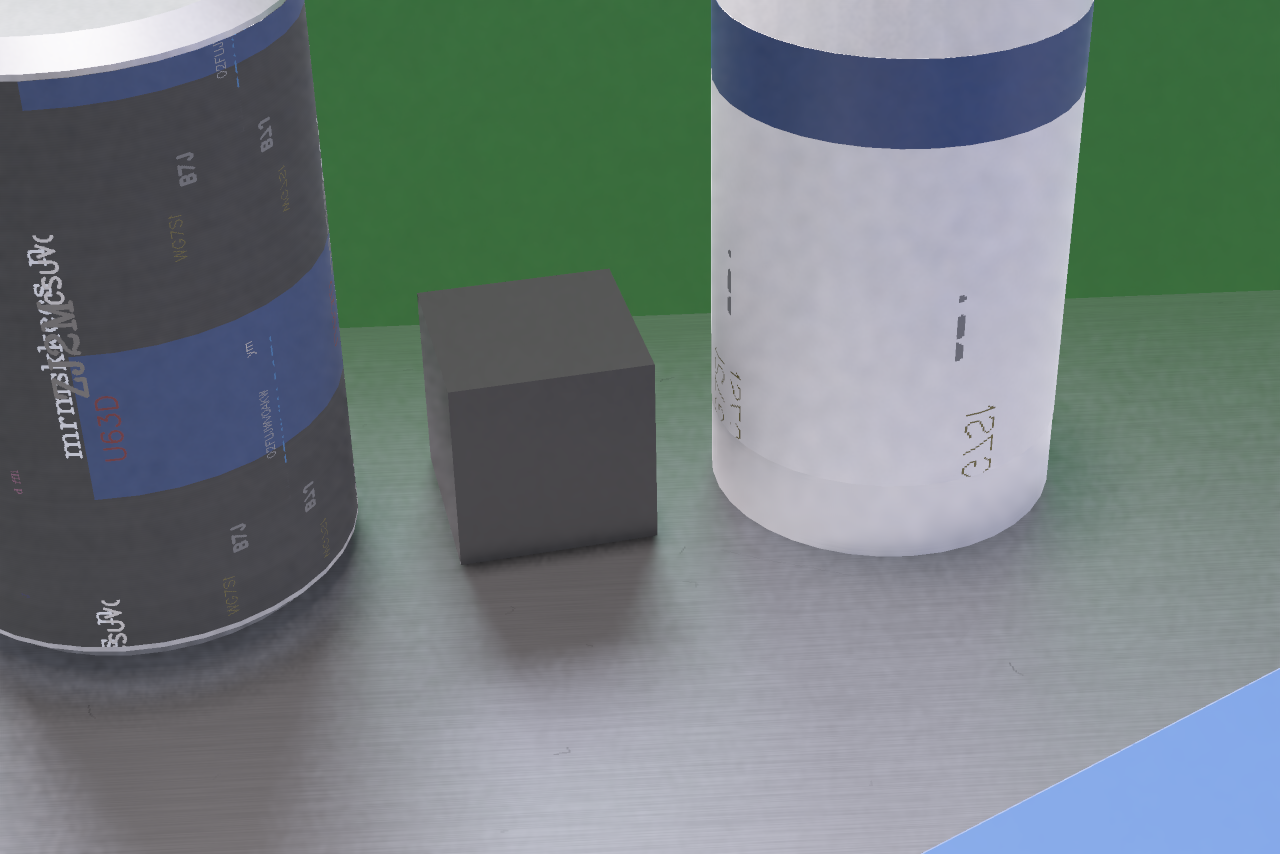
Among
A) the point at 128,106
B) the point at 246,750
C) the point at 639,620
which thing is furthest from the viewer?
the point at 639,620

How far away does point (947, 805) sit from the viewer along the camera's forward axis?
328 millimetres

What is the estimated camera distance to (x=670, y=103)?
732 millimetres

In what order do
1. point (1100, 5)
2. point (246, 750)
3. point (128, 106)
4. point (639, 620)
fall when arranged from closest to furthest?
1. point (128, 106)
2. point (246, 750)
3. point (639, 620)
4. point (1100, 5)

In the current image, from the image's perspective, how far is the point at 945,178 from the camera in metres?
0.343

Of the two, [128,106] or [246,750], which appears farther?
[246,750]

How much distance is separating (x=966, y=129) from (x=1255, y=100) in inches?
17.25

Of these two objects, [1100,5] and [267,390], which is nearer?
[267,390]

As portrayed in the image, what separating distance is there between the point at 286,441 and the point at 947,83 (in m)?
0.120

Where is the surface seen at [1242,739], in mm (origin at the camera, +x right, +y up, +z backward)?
(79, -41, -283)

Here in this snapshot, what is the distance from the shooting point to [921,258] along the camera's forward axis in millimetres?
350

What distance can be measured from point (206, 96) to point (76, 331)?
41 millimetres

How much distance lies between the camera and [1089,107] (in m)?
0.740

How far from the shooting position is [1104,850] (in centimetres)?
26.6

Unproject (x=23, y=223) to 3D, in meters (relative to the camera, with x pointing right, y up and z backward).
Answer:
(-0.090, 0.030, -0.315)

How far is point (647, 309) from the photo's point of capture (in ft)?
2.539

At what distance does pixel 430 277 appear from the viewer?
763 millimetres

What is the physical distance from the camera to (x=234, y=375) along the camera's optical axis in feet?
1.115

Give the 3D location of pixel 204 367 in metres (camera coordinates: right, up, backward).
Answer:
(-0.067, 0.009, -0.335)

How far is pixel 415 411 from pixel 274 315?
8.6 centimetres

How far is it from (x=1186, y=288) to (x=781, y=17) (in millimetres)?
477

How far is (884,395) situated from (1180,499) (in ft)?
0.223

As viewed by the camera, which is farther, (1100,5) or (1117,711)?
(1100,5)
